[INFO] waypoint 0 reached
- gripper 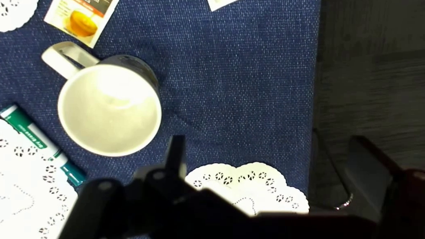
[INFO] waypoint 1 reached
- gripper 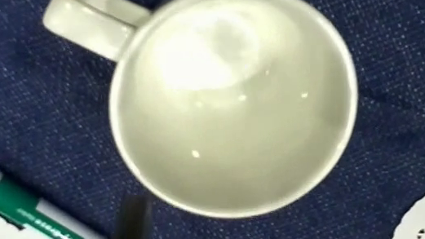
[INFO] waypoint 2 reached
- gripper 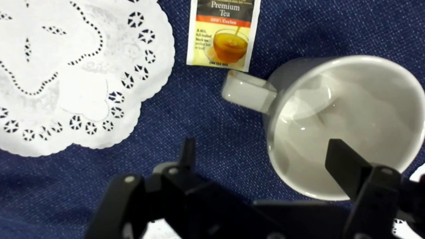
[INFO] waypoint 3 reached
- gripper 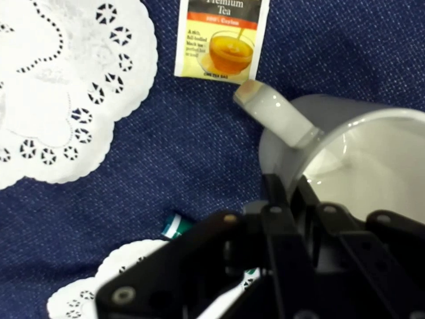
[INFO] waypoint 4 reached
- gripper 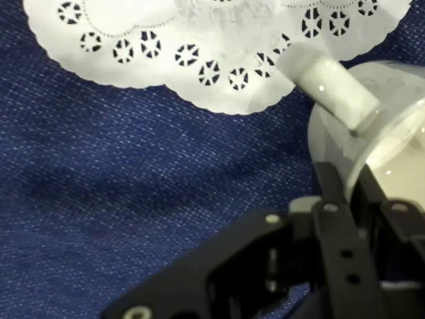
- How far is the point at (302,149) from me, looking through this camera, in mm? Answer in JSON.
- {"value_mm": 256}
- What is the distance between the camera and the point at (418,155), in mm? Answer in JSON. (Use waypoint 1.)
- {"value_mm": 350}
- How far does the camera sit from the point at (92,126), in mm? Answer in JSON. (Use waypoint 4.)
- {"value_mm": 257}
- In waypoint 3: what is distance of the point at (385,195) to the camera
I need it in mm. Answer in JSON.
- {"value_mm": 192}
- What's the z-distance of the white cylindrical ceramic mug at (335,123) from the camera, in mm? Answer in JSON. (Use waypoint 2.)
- {"value_mm": 211}
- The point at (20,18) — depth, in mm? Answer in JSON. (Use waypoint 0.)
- {"value_mm": 321}
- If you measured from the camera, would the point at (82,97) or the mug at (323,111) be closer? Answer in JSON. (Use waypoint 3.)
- {"value": "mug at (323,111)"}
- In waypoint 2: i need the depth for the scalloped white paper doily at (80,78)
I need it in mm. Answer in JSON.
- {"value_mm": 224}
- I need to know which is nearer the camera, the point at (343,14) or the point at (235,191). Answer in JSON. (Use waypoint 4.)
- {"value": "point at (343,14)"}
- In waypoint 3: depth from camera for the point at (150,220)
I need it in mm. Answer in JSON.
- {"value_mm": 273}
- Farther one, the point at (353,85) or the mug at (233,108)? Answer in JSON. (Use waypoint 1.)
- {"value": "mug at (233,108)"}
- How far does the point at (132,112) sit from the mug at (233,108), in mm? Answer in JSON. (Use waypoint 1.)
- {"value_mm": 77}
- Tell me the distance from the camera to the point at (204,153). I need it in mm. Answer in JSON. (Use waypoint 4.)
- {"value_mm": 262}
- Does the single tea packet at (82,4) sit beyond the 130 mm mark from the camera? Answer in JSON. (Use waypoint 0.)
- {"value": true}
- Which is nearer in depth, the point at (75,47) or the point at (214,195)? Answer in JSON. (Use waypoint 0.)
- {"value": "point at (214,195)"}
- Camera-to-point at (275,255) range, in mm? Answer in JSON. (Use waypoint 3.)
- {"value_mm": 93}
